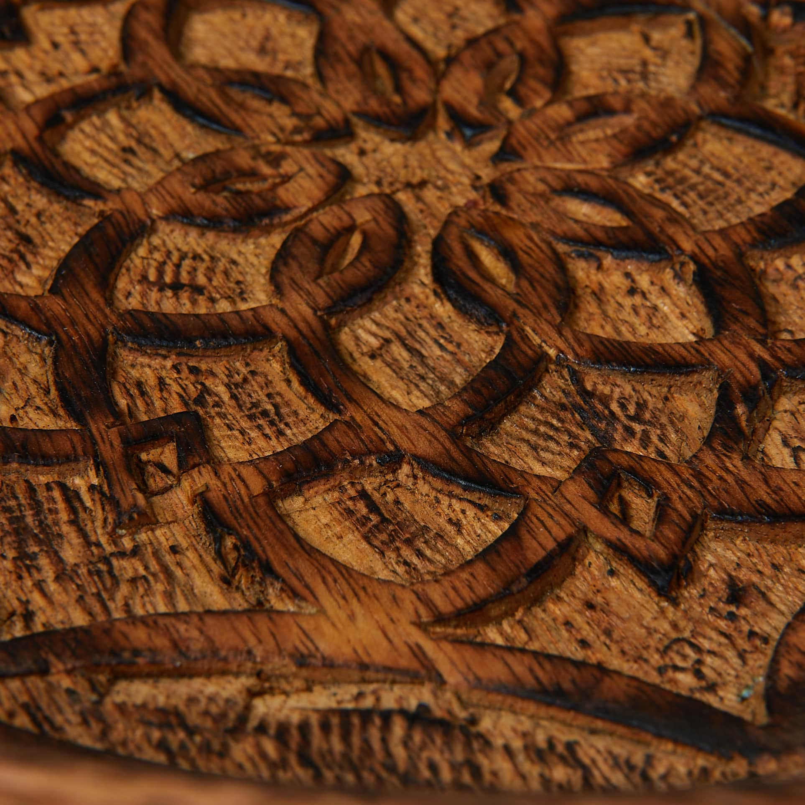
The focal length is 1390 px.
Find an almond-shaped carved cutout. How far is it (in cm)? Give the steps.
Position in the image: (399, 519)
Endpoints: (281, 514), (513, 522)
Apparent size = sqrt((513 - 281)**2 + (522 - 514)**2) = 232 px
Actual size ~ 2.4 cm
Depth = focal length * actual size / apparent size = 1390 * 2.4 / 232 = 14.4 cm
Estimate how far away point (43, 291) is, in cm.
15.6
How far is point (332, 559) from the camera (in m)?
0.14
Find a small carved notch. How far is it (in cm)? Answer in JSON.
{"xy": [633, 502], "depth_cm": 14.4}
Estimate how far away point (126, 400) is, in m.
0.15
